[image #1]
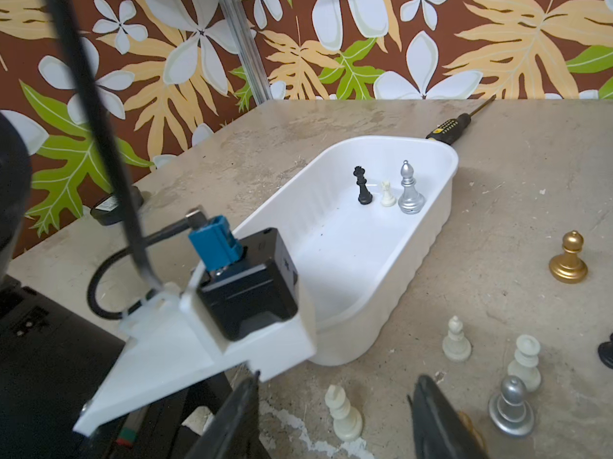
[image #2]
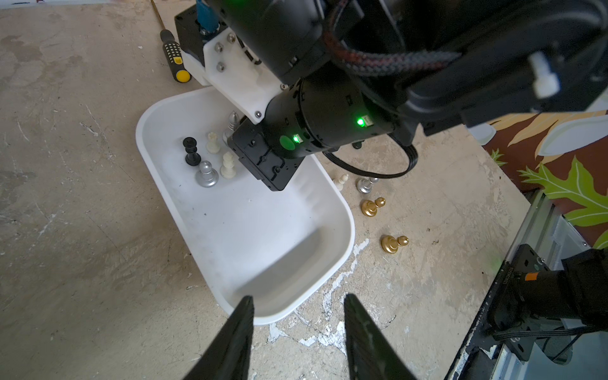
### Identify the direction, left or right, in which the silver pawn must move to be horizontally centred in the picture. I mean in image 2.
right

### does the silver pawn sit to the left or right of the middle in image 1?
right

